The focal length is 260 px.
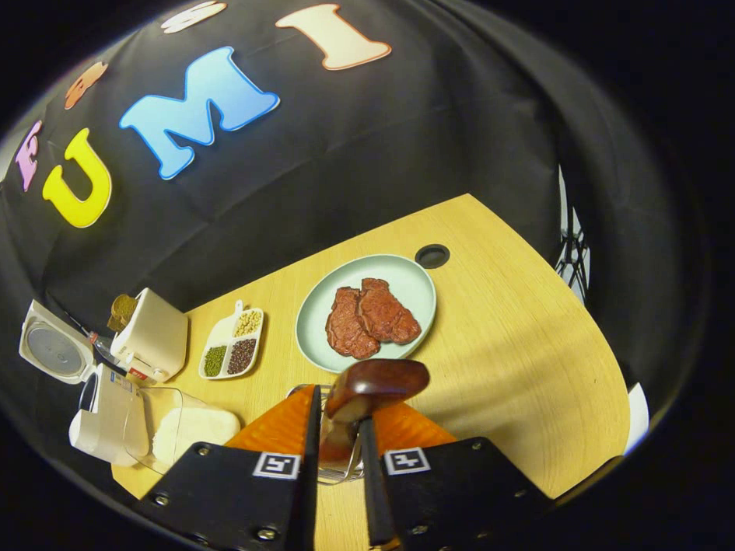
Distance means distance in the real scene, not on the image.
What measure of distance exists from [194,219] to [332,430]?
2.068 feet

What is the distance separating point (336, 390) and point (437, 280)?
278mm

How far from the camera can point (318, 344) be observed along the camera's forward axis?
32.9 cm

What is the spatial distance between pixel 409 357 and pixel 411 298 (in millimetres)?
88

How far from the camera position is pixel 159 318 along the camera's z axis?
426 millimetres

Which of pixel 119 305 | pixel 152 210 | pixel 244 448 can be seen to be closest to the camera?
pixel 244 448

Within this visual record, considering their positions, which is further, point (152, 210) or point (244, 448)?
point (152, 210)

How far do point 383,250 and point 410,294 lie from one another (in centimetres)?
13.6

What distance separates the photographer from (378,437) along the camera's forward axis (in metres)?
0.08

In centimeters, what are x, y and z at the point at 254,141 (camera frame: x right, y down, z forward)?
(-23.2, -33.8, 43.0)

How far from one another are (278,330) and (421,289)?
251mm

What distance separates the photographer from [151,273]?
21.77 inches

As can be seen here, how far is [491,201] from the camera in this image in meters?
0.55

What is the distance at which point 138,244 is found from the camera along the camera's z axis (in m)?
0.49

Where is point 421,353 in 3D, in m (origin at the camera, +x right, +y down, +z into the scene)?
(0.064, 0.101, 0.274)

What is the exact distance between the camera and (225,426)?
0.25m

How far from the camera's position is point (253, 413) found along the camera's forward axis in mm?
284

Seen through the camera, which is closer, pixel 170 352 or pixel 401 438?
pixel 401 438

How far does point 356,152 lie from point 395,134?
0.10 meters

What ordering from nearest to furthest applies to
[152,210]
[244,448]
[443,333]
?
[244,448]
[443,333]
[152,210]

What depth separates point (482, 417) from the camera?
0.618 ft

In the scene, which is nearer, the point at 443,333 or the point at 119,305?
the point at 443,333

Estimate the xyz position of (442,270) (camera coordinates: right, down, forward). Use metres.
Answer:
(0.109, -0.008, 0.348)
